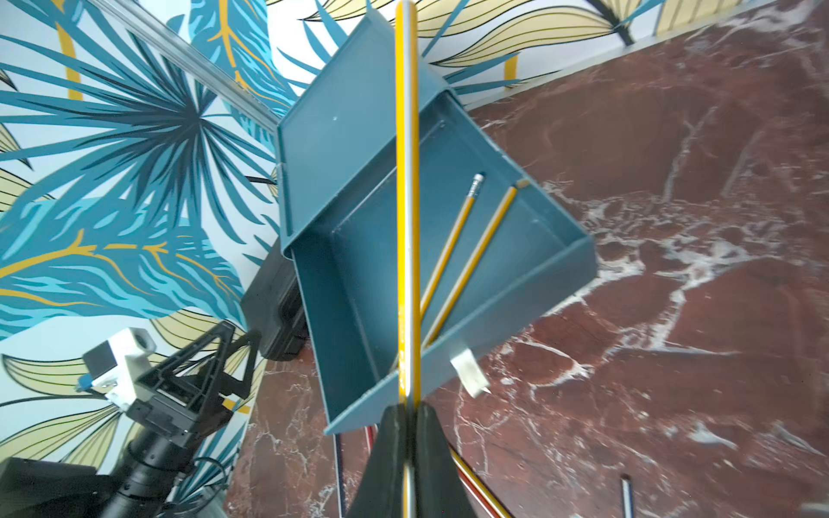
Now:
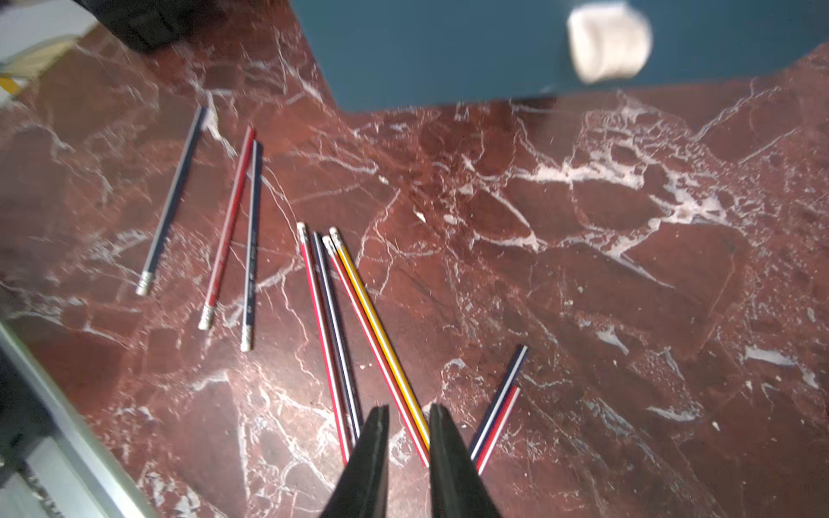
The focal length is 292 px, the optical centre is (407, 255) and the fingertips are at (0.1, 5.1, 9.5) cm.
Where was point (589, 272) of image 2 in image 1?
[644, 375]
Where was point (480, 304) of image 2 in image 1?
[566, 449]
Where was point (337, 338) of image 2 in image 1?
out of view
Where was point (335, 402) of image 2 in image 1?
out of view
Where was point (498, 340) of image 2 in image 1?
[599, 481]
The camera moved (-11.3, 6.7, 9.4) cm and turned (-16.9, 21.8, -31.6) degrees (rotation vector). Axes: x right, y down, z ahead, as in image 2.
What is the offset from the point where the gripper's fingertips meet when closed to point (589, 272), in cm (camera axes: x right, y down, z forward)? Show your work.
In image 1: (644, 375)
Lens distortion: small
Without the rotation = (644, 375) rotated by (16.9, -21.8, 31.6) degrees = (438, 329)
Parallax in x = 438 - 589 = -151 px
Pixels from centre = 438 - 407 = 31 px
Depth = (focal length * move right - pixels from centre * move ahead) / parallax = (292 * (-11.3) - 31 * 9.4) / (-151) = (-3299.6 - 291.4) / (-151) = -3591 / (-151) = 23.8 cm
Right of the camera = (x - centre x) * depth / focal length = (589 - 407) * 23.8 / 292 = 14.8 cm
Down from the camera = (y - centre y) * depth / focal length = (272 - 255) * 23.8 / 292 = 1.4 cm
Offset = (right, down, depth) - fingertips = (14.8, 1.4, 23.8) - (0.1, 5.1, 9.5) = (14.7, -3.7, 14.3) cm
Between the fingers? no
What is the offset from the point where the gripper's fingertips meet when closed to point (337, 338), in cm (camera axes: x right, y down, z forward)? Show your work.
In image 1: out of view, so can't triangulate
Depth ~ 24.0 cm
Right of the camera ~ -5.7 cm
Down from the camera ~ 6.4 cm
Offset = (right, down, depth) - fingertips = (-5.7, 6.4, 24.0) - (0.1, 5.1, 9.5) = (-5.8, 1.3, 14.5) cm
Between the fingers? no
